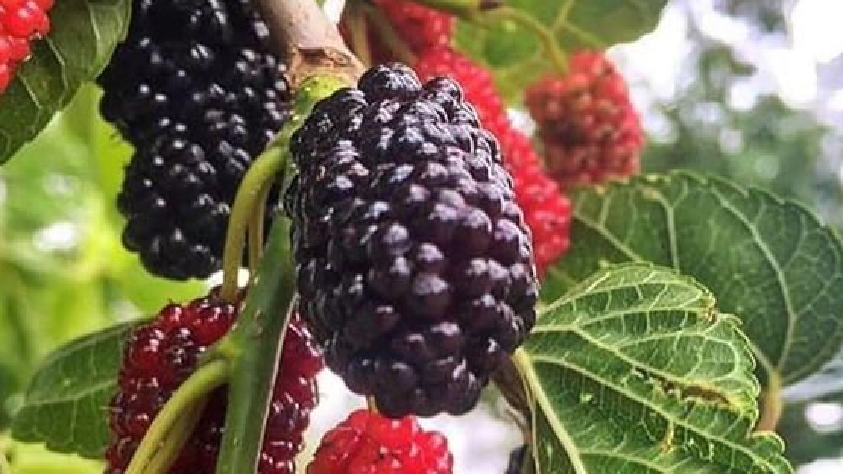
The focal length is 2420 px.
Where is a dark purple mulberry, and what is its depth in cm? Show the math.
Location: (409, 243)
Opposite edges: (375, 70), (439, 410)
Size in the image = √((439 - 375)² + (410 - 70)²) = 346 px
Real size ≈ 2.5 cm
Distance from the camera = focal length · real size / size in the image = 2420 · 2.5 / 346 = 17.5 cm
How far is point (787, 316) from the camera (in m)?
0.26
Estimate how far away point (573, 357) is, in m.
0.20
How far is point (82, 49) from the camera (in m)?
0.19
